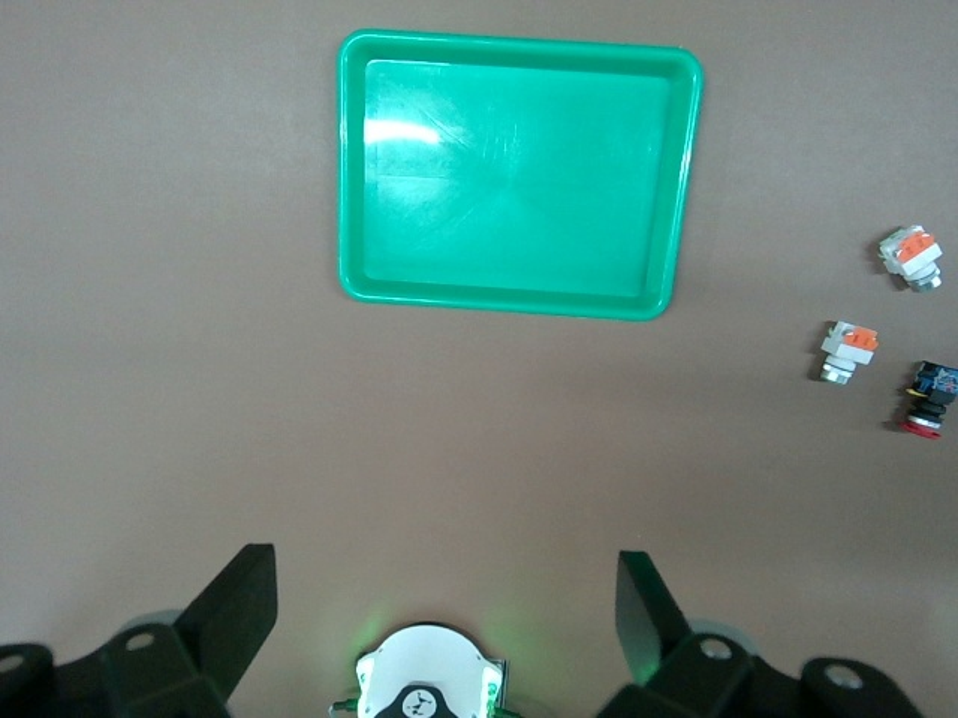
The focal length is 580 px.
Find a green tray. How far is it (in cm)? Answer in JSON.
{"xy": [514, 171], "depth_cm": 57.8}
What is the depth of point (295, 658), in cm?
76.2
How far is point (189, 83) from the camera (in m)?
0.562
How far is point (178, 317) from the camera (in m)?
0.631
